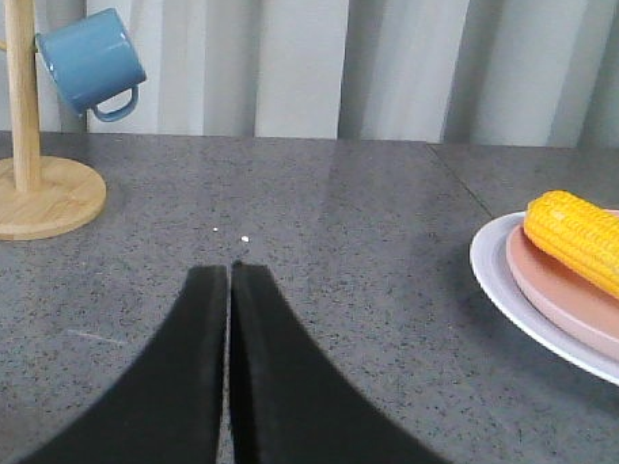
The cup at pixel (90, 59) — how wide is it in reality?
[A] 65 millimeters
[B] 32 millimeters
A
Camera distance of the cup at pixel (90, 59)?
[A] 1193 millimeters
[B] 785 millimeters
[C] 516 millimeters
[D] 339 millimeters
C
